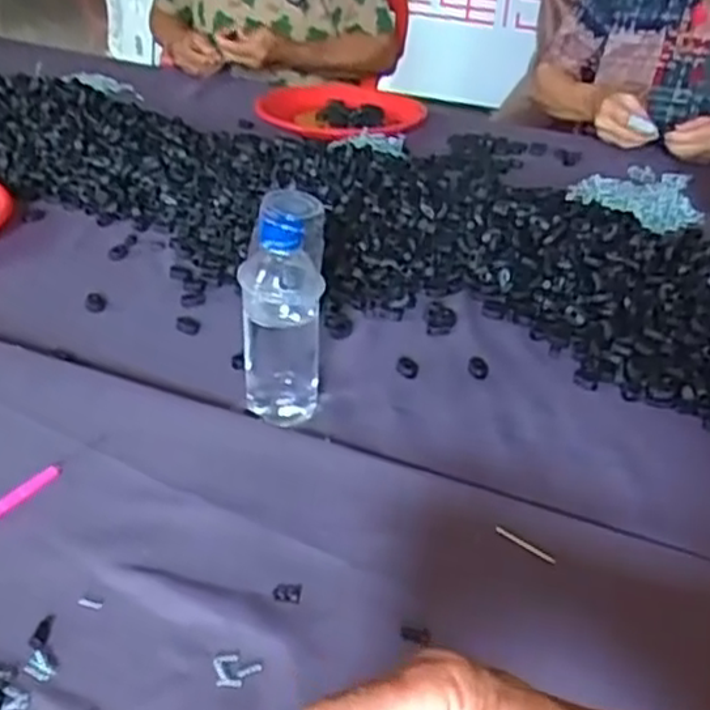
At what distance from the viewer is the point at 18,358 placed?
0.714 meters

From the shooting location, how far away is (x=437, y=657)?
0.265 metres

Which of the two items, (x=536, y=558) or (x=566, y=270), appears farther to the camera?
(x=566, y=270)

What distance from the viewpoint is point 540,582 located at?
0.545m

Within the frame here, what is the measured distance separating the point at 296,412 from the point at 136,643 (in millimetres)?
274

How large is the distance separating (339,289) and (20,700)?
521 millimetres

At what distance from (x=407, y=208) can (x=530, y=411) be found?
341 millimetres

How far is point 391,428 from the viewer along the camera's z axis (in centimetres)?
69.9

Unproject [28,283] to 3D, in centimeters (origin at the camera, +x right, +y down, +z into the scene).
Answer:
(-32.8, -7.2, 86.4)

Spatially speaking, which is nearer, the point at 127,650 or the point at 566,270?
the point at 127,650

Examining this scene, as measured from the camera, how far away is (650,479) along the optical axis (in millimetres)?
665

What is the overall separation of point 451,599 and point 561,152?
97.7cm

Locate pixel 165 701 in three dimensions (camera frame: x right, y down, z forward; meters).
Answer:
(-0.103, 0.187, 0.456)

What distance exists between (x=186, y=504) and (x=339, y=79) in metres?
1.168

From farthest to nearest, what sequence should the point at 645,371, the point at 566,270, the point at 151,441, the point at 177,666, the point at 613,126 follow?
the point at 613,126
the point at 566,270
the point at 645,371
the point at 151,441
the point at 177,666

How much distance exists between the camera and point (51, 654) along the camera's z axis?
0.475 m

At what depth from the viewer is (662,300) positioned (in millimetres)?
854

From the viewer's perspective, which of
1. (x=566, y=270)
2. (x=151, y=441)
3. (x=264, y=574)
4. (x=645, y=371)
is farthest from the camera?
(x=566, y=270)

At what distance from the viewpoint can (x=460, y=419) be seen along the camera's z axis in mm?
721

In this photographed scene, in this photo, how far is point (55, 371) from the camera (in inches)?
27.79

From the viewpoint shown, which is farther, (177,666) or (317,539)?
(317,539)

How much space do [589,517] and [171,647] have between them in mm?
307

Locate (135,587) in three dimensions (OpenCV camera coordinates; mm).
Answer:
(-134, 143, 519)
